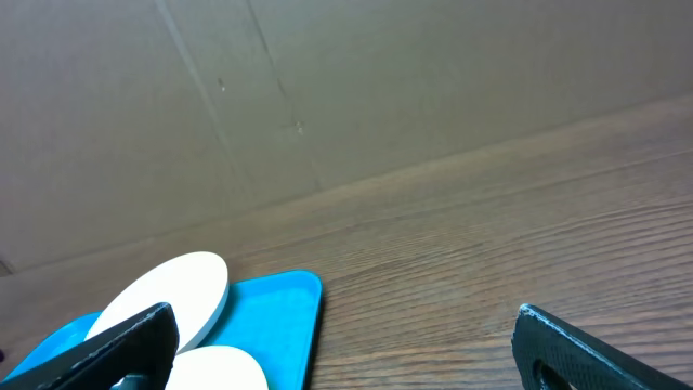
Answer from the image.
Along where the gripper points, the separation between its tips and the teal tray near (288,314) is 21.9 cm.
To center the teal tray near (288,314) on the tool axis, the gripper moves 6.1 cm to the left and 20.5 cm down.
